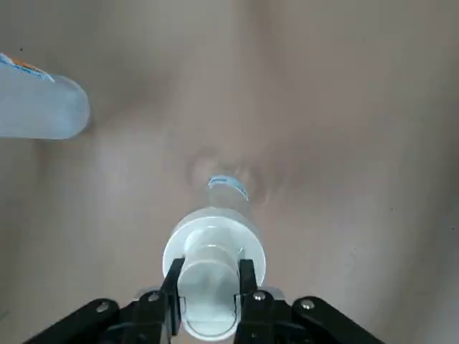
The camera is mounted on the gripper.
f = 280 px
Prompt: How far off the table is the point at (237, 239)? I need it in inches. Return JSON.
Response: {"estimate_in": 9.5}

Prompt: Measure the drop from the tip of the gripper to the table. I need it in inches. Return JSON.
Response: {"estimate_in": 9.9}

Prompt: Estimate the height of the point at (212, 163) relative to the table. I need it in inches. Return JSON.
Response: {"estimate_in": 0.0}

